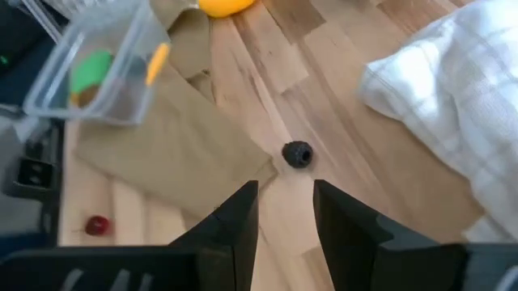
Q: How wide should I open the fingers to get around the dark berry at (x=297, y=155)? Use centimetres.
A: That'd be about 2.5 cm.
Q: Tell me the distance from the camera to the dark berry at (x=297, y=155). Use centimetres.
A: It's 21.0 cm away.
